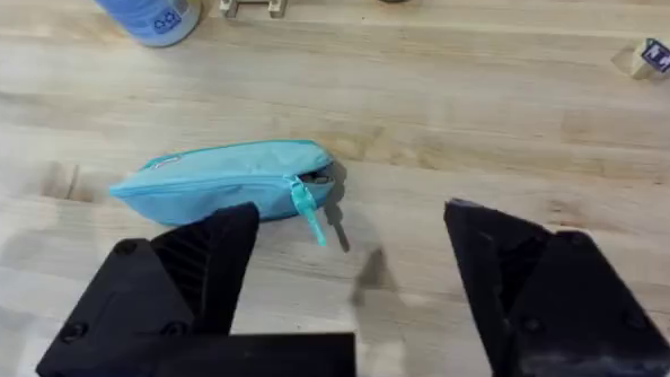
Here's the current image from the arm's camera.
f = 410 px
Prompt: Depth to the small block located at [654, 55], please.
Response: about 15.7 inches

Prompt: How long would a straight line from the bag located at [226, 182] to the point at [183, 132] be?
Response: about 6.8 inches

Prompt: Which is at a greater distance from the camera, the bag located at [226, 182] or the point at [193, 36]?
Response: the point at [193, 36]

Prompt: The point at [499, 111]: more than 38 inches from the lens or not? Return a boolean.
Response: false

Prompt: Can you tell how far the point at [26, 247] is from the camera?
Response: about 20.5 inches

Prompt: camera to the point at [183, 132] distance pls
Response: about 20.7 inches

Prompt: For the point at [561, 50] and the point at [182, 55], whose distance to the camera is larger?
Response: the point at [182, 55]

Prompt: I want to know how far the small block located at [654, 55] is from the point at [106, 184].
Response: about 24.8 inches

